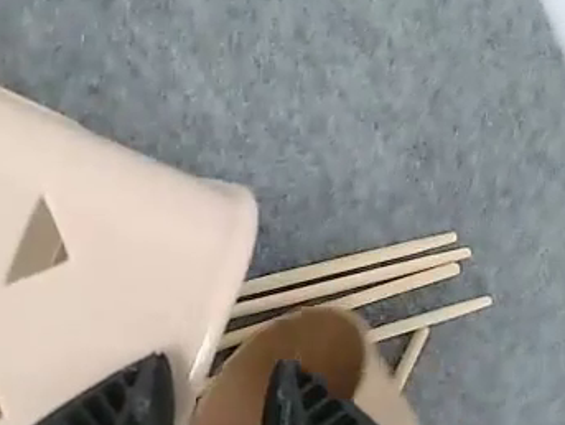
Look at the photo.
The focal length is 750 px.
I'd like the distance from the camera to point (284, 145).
287 mm
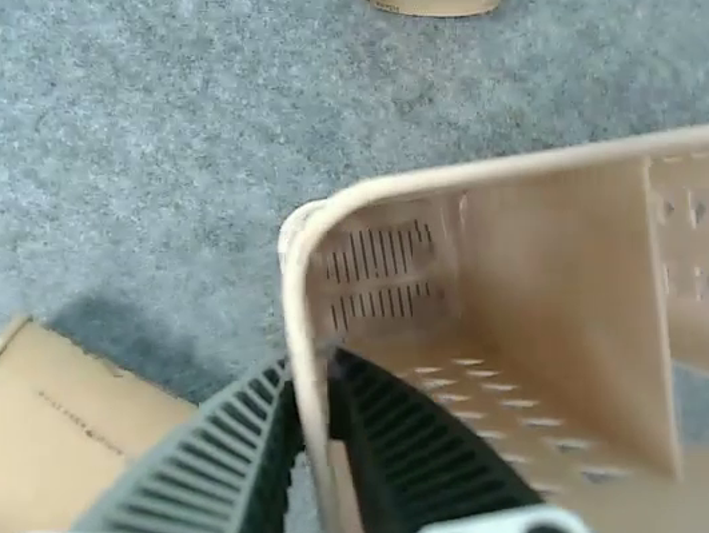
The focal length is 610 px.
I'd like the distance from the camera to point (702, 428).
303 mm
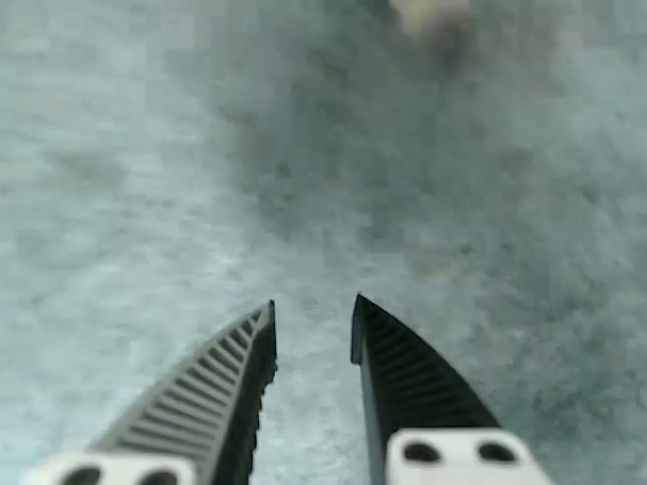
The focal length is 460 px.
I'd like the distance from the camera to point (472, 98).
126 mm
